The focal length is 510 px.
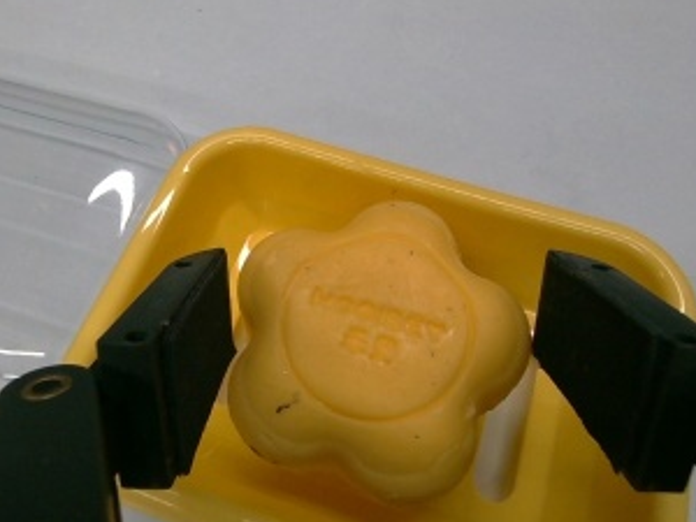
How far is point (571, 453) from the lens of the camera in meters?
0.12

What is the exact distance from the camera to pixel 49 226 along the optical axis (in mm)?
161

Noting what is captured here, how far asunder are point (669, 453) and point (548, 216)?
6.5cm

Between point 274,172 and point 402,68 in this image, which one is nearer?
point 274,172

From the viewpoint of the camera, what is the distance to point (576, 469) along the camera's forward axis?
0.392 feet

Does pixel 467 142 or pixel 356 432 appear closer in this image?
pixel 356 432

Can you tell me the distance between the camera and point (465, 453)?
0.308ft

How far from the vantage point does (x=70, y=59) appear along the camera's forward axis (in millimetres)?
191

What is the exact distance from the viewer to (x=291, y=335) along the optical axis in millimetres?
99

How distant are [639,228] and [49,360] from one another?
184 mm

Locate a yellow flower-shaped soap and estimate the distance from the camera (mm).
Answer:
(377,342), 98 mm

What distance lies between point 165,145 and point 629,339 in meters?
0.15

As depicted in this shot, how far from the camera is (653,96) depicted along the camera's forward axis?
0.18 meters

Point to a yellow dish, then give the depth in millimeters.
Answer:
(314, 151), 130 millimeters

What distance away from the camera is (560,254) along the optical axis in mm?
93

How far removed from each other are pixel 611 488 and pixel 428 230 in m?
0.07

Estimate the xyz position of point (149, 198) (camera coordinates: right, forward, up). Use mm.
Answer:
(-65, 166, 21)

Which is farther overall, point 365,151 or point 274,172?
point 365,151

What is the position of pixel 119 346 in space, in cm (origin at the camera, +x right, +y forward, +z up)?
(-3.0, 6.5, -1.1)
